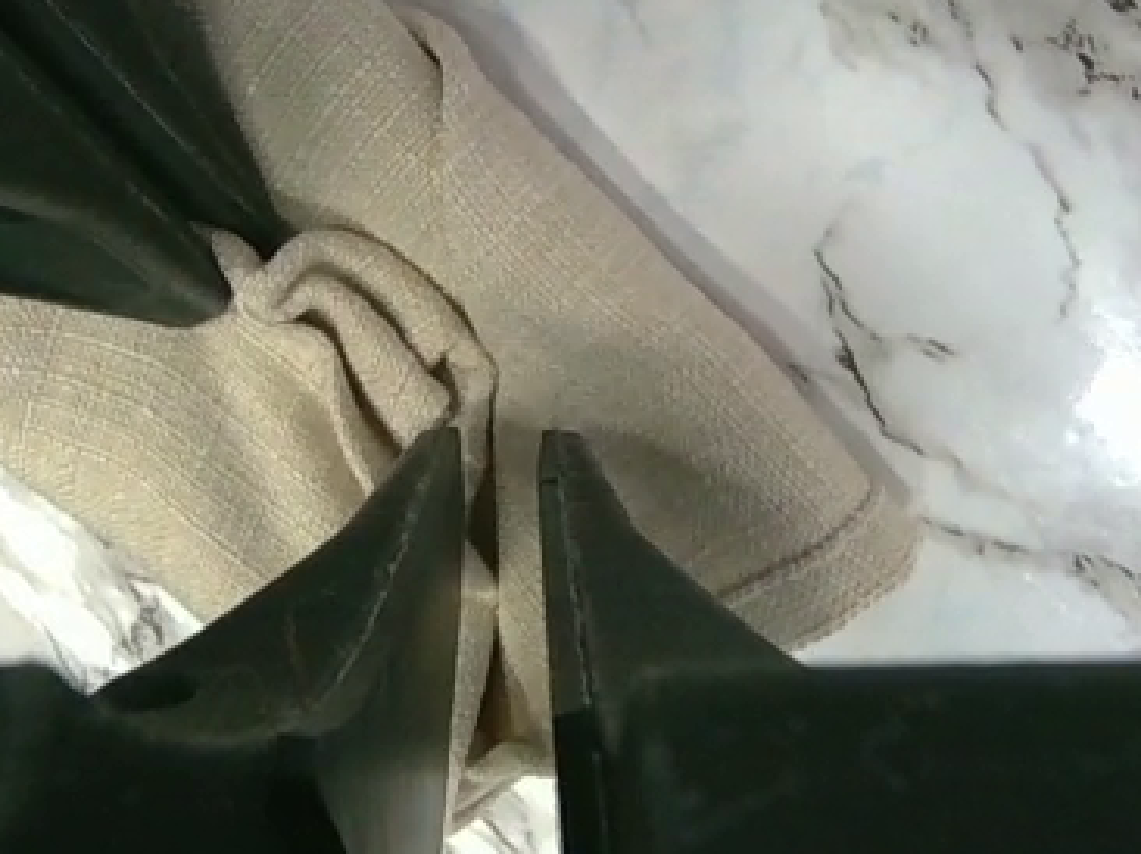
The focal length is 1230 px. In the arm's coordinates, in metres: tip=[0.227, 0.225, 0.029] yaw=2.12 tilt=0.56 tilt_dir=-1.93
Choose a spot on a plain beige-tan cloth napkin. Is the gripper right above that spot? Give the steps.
Plain beige-tan cloth napkin: at (462, 285)
Going straight down, the gripper lands at: (518, 438)
Error right in the image ≈ -0.006 m
Error up in the image ≈ 0.020 m
Image right, in the arm's axes = (cos(yaw), sin(yaw)) = (cos(2.12), sin(2.12)) = (-0.522, 0.853)
Image up, in the arm's axes = (-sin(yaw), cos(yaw)) = (-0.853, -0.522)
Move = error right · image right + error up · image up = -0.006 · (-0.522, 0.853) + 0.020 · (-0.853, -0.522) = (-0.014, -0.016) m
Goal = tip + move = (0.227, 0.225) + (-0.014, -0.016) = (0.213, 0.209) m
Distance to move = √((-0.014)² + (-0.016)²) = 0.021 m
Lined up (within 0.02 m)? 0.021 ≥ 0.02, so no
